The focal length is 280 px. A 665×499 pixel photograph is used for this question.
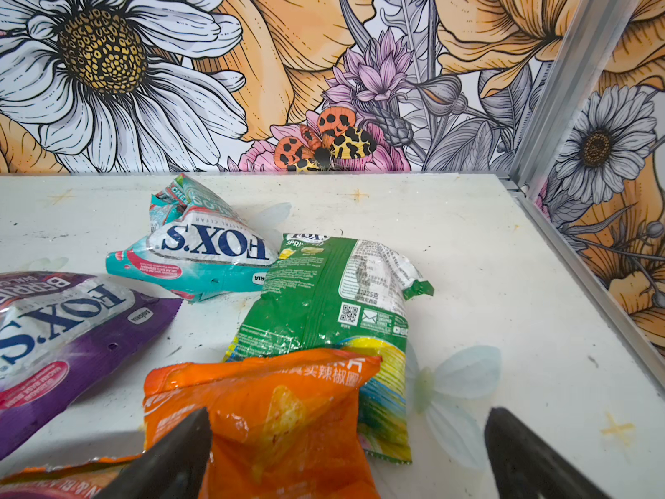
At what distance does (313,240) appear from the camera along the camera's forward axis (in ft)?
0.76

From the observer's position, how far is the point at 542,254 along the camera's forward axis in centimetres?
27.9

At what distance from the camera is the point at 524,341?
8.32 inches

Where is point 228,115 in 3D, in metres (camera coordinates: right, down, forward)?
(-0.141, -0.169, 0.404)

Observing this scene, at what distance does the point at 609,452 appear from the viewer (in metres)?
0.16

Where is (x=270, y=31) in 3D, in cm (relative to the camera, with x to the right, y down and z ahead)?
(-7.0, -23.5, 34.3)

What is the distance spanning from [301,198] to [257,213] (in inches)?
2.31

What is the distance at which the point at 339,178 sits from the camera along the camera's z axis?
39.8 cm

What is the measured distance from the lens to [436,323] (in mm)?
226

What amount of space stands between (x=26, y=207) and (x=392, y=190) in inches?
17.71

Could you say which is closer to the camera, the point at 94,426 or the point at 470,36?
the point at 94,426

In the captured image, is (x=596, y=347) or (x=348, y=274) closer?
(x=348, y=274)

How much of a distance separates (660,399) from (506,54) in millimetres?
364

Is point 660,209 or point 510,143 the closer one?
point 660,209

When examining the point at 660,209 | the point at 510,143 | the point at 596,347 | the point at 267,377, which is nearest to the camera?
the point at 267,377

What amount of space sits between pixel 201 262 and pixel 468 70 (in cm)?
38.0

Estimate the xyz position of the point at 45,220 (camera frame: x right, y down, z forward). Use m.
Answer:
(-0.329, -0.031, 0.346)

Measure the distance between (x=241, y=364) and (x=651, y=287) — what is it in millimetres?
378

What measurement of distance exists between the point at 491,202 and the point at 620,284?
0.16 m

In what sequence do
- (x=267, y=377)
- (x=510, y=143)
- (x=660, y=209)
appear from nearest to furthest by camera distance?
(x=267, y=377)
(x=660, y=209)
(x=510, y=143)

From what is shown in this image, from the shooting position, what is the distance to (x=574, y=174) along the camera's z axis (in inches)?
13.92

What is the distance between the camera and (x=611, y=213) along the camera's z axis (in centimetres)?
30.1

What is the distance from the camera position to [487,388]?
187 millimetres
